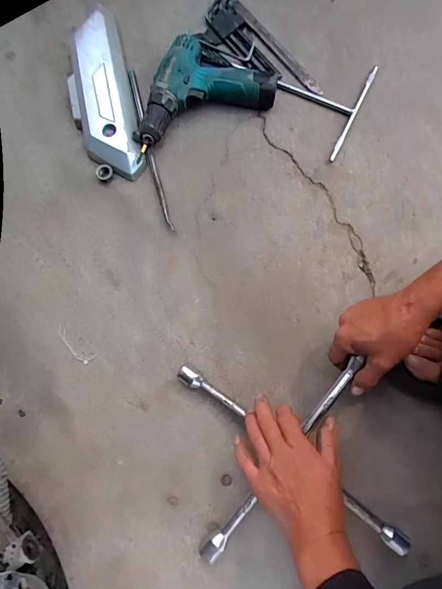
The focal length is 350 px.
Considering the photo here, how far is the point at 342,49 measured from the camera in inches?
23.27

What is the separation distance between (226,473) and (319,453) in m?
0.158

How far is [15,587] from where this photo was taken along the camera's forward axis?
0.241 m

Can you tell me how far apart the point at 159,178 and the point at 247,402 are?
367 millimetres

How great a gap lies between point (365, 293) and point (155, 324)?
1.048 feet

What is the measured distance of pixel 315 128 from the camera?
57.8 cm

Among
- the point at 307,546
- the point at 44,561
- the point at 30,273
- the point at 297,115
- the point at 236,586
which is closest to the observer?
the point at 307,546

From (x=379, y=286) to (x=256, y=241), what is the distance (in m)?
0.197

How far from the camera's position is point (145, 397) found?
498mm

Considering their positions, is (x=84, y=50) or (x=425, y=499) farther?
(x=84, y=50)

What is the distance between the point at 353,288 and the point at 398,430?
0.692 ft

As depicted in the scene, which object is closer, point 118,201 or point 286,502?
point 286,502

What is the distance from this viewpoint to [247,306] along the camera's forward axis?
532 mm

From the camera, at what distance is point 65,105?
1.904 feet

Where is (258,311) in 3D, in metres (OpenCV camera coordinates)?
(0.056, 0.026, 0.529)

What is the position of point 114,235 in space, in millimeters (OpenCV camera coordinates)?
(-164, -89, 537)

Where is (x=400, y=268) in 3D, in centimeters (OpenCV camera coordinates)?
(27.3, -3.9, 54.2)

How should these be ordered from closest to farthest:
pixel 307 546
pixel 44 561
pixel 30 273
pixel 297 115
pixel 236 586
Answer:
1. pixel 307 546
2. pixel 44 561
3. pixel 236 586
4. pixel 30 273
5. pixel 297 115

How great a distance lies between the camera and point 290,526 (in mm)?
357

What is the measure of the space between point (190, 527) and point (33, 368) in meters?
0.313

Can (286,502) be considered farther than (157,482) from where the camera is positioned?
No

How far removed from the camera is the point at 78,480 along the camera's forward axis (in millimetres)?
470

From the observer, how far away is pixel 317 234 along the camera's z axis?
55.2 cm
